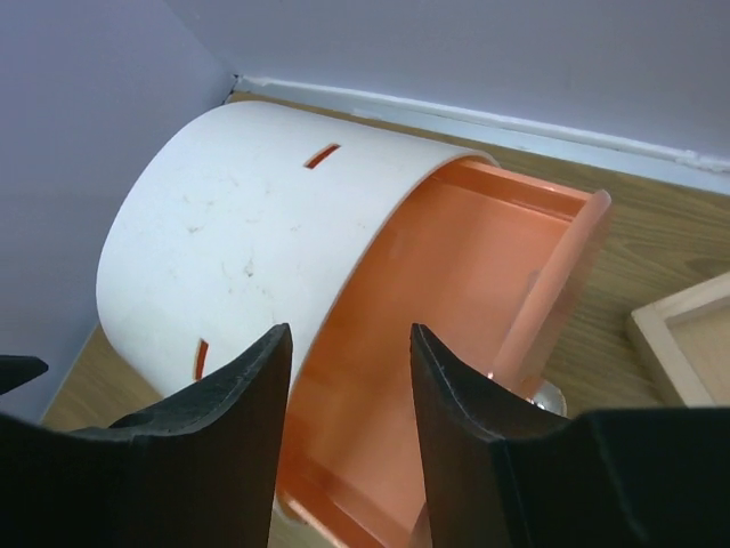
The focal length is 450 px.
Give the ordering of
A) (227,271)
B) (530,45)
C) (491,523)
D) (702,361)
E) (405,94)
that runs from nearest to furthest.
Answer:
(491,523)
(227,271)
(702,361)
(530,45)
(405,94)

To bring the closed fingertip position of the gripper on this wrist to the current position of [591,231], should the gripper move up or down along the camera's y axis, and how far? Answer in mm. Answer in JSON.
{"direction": "up", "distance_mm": 37}

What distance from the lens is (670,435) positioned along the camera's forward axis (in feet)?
0.107

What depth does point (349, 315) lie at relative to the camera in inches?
9.96

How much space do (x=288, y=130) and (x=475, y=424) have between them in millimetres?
213

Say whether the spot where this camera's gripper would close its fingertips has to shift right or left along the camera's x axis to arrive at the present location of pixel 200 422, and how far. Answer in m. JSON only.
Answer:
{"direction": "left", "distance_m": 0.022}

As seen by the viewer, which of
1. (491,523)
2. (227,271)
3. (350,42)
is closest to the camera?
(491,523)

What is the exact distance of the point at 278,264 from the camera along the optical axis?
19.4cm

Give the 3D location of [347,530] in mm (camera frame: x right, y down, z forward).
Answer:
(-9, 114, 200)

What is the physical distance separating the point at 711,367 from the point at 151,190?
0.398 meters

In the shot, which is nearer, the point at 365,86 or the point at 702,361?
the point at 702,361

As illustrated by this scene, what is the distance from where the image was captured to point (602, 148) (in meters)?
0.421

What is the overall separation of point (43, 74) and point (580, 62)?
0.569 metres

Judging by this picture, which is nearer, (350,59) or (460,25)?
(460,25)

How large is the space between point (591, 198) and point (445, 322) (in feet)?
0.291

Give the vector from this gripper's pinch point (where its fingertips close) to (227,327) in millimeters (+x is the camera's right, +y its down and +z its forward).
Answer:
(-56, 3, 49)

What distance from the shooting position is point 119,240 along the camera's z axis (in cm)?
25.1

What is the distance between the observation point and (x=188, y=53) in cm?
63.6

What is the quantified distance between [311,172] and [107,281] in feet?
0.462

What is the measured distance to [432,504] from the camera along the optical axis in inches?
4.00

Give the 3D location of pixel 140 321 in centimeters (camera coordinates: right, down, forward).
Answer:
(-12.2, 2.4, 23.9)

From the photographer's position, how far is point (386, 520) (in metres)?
0.205

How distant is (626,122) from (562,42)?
3.95 inches

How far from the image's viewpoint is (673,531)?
0.029 metres

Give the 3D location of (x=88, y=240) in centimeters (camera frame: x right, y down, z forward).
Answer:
(-38.6, -5.0, 61.3)

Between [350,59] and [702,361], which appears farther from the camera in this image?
[350,59]

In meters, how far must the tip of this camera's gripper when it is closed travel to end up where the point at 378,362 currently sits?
0.093
